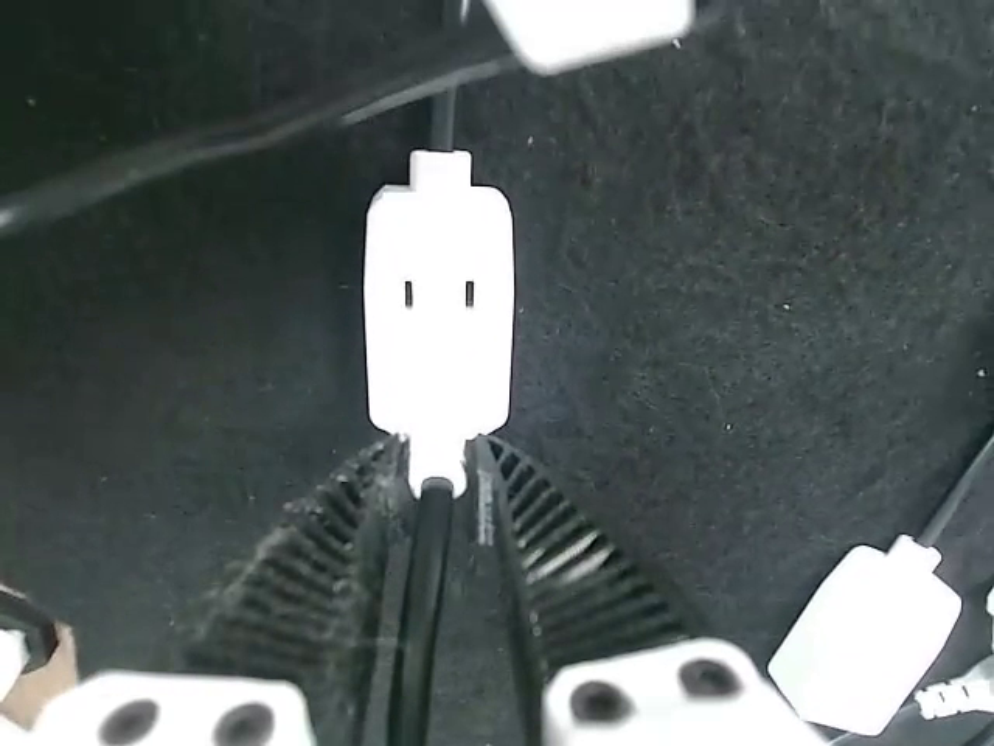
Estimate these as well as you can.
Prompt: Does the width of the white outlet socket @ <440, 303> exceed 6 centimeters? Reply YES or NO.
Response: NO.

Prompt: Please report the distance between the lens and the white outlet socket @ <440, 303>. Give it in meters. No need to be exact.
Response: 0.13

